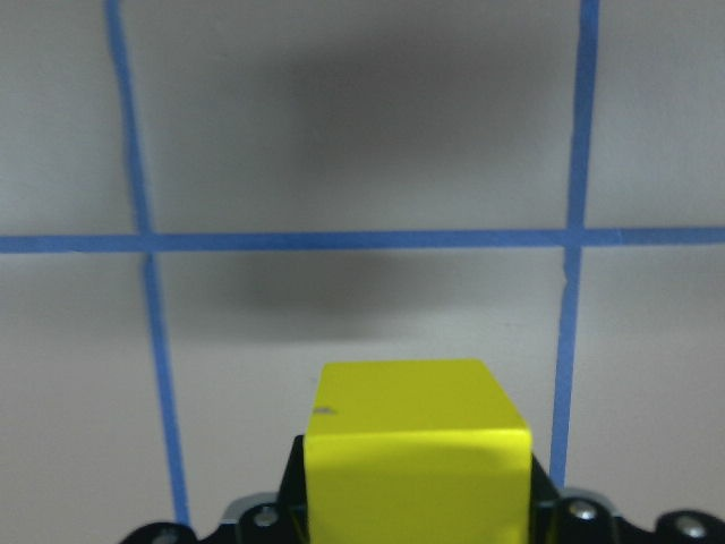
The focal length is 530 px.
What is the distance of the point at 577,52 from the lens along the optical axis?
10.32 inches

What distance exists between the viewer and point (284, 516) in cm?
11.4

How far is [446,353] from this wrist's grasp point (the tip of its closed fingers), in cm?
14.8

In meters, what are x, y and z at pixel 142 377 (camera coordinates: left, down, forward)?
(0.133, 0.062, 0.313)

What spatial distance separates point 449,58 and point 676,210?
0.146m

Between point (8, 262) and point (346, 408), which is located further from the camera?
point (8, 262)

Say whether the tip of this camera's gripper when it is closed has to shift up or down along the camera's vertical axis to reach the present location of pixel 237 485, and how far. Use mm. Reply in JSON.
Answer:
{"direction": "down", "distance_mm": 75}

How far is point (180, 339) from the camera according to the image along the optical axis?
30.6 centimetres

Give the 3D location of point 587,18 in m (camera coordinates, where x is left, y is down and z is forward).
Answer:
(-0.109, -0.126, 0.258)

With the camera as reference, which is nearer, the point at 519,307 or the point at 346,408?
the point at 346,408

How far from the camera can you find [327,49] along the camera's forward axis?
265 mm

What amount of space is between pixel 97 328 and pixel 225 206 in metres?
0.107

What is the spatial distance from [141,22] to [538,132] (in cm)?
20.9

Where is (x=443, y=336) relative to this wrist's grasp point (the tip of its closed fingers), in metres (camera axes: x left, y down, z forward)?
(-0.032, -0.022, 0.141)

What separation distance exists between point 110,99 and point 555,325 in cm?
27.0

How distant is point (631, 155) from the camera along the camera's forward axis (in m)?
0.274

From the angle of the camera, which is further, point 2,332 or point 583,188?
point 2,332

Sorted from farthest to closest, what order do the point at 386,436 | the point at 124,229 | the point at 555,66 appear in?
the point at 124,229 → the point at 555,66 → the point at 386,436

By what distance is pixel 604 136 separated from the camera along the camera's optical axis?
27.2 centimetres

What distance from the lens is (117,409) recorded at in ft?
1.044

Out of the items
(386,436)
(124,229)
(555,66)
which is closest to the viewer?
(386,436)

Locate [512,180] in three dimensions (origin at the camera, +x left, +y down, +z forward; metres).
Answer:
(-0.078, -0.049, 0.279)

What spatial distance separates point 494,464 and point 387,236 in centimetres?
18.5

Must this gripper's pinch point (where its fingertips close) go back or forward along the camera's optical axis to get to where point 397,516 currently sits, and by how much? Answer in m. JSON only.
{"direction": "back", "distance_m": 0.046}

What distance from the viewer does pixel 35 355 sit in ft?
1.019

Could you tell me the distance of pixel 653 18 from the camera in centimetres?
25.7

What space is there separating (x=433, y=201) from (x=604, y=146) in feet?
0.303
